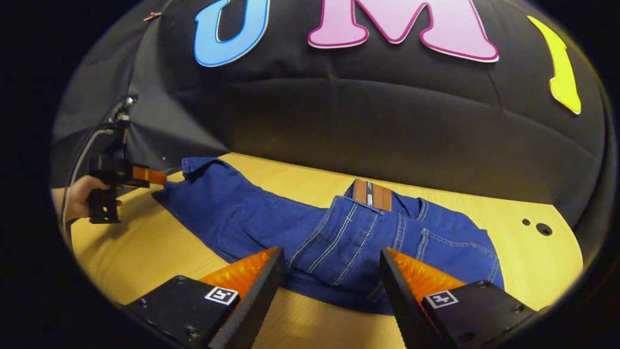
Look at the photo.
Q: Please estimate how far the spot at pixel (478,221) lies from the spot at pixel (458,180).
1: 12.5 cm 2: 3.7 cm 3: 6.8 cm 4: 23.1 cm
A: 1
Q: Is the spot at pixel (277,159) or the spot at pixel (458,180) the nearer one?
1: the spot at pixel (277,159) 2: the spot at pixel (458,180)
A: 2
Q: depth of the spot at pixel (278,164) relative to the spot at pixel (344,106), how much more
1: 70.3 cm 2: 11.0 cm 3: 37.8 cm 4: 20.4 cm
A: 4
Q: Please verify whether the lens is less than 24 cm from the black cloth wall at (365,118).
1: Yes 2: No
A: 2
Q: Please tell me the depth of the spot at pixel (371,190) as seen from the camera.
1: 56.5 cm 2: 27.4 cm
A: 2
